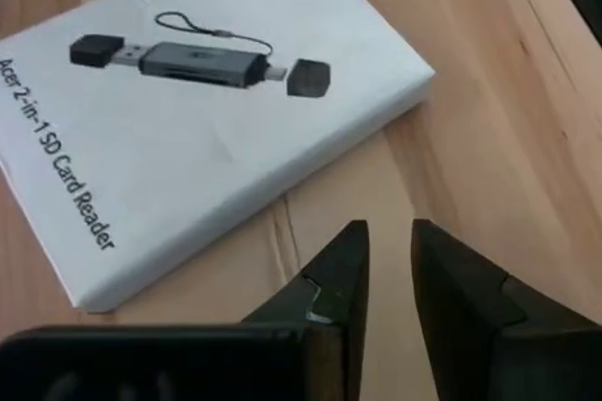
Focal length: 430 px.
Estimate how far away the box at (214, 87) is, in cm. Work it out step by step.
Physical span ≈ 12.5 cm
Opposite edges: (15, 194), (370, 4)
Apparent span = √((370 − 15)² + (194 − 4)²) = 403 px
Depth = focal length × physical span / apparent span = 430 × 12.5 / 403 = 13.3 cm
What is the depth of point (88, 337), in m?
0.034
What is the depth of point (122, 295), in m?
0.114
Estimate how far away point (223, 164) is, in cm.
12.4
